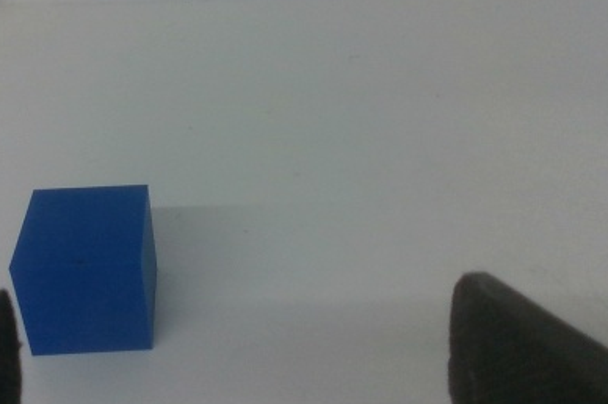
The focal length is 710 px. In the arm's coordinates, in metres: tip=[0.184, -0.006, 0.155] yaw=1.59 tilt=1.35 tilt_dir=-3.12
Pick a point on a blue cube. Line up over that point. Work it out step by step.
Blue cube: at (83, 259)
Spot straight below the gripper: below the picture
Error right in the picture ≈ -0.056 m
Error up in the picture ≈ 0.119 m
Picture right, in the arm's axes = (cos(yaw), sin(yaw)) = (cos(1.59), sin(1.59)) = (-0.019, 1.000)
Picture up, in the arm's axes = (-sin(yaw), cos(yaw)) = (-1.000, -0.019)
Move = error right × picture right + error up × picture up = -0.056 × (-0.019, 1.000) + 0.119 × (-1.000, -0.019) = (-0.118, -0.058) m
Goal = tip + move = (0.184, -0.006) + (-0.118, -0.058) = (0.066, -0.064) m
Length of the move = √((-0.118)² + (-0.058)²) = 0.131 m
Lined up before the move (within 0.02 m)? 0.131 ≥ 0.02, so no
